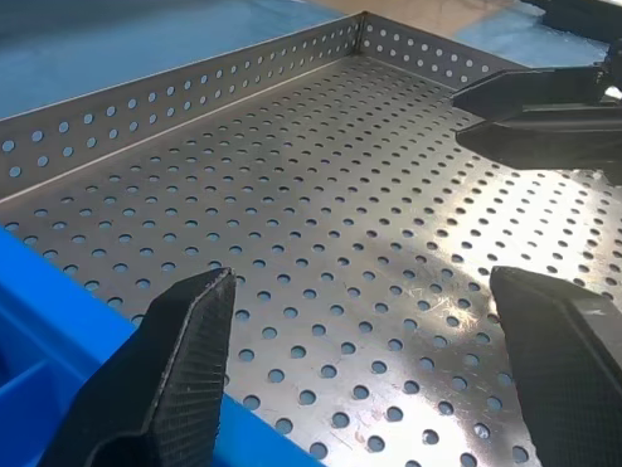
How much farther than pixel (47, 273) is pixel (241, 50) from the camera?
22.0 cm
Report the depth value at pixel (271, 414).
18.0 cm
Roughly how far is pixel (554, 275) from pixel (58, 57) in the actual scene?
38.5 cm
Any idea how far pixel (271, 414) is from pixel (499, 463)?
8.4 cm
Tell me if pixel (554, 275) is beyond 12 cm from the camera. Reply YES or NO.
YES
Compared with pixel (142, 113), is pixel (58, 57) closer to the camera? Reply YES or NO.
NO
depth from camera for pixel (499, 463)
17.5 cm
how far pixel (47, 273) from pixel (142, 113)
19.2 cm
